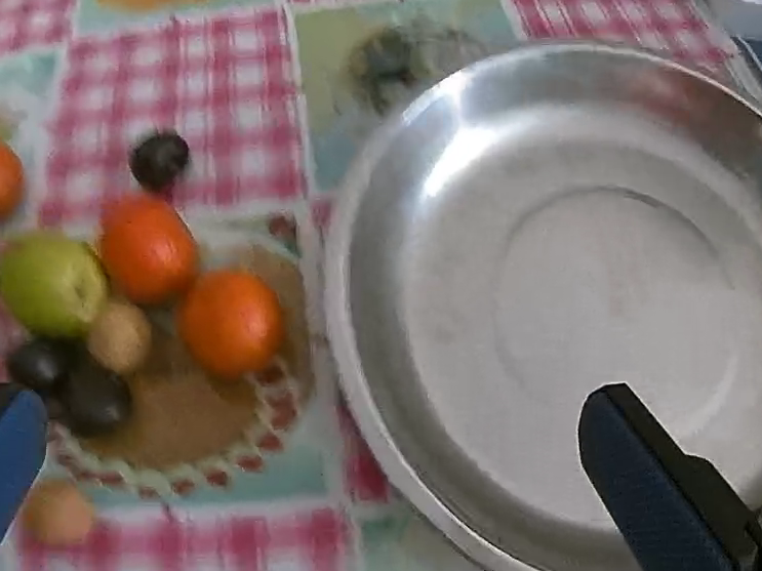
1. What horizontal direction, left or right, takes the small orange near 229,320 to the green fruit near 52,283 in this picture?
left
2. Is the small orange near 229,320 wider than 0.65 inches across? True or false?
true
